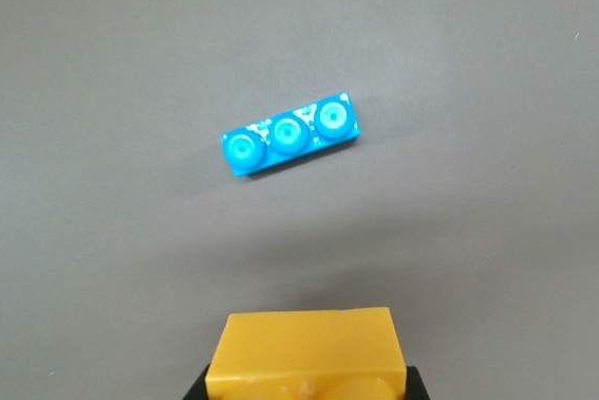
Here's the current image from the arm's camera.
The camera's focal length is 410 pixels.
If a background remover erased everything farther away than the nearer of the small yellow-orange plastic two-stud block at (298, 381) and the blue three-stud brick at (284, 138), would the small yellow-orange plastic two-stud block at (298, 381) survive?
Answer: Yes.
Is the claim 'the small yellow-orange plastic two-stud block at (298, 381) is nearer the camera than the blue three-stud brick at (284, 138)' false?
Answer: No.
